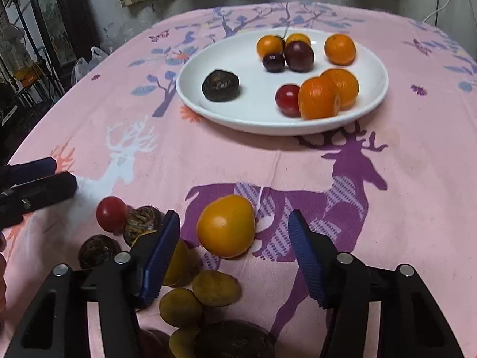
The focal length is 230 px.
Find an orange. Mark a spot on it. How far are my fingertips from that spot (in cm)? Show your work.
Where the fingertips would meet: at (236, 219), depth ≈ 12.9 cm
Orange: at (226, 225), depth ≈ 12.9 cm
Forward = object depth - fingertip depth = 12.9 - 12.9 = 0.0 cm
Right of the fingertips ≈ -0.6 cm
Down from the fingertips ≈ 0.4 cm
Distance = √(forward² + right² + down²) = √(0.0² + (-0.6)² + 0.4²) = 0.7 cm
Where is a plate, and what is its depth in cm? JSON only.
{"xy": [244, 112], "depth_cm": 23.3}
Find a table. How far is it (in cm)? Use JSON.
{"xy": [416, 200], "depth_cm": 13.3}
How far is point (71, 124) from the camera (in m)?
0.311
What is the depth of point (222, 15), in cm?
51.3
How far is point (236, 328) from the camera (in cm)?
9.5
